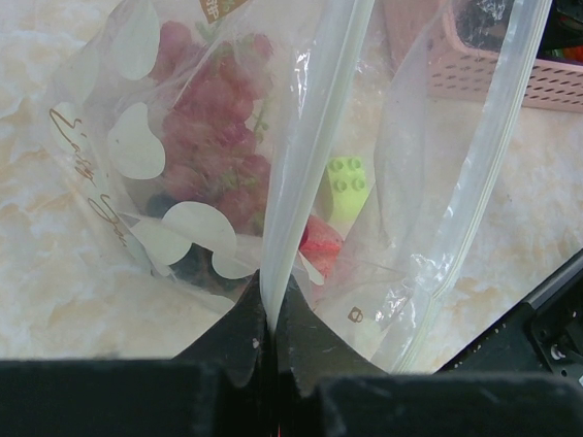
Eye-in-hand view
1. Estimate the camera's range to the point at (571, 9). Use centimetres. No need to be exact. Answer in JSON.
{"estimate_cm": 37}
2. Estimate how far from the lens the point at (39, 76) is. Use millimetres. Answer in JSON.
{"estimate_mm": 289}
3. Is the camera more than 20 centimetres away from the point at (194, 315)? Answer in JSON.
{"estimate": true}
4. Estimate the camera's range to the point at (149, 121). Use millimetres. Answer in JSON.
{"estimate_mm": 224}
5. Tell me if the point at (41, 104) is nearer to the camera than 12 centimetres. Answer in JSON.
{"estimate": false}
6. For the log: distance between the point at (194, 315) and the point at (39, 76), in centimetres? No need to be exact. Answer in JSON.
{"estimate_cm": 19}
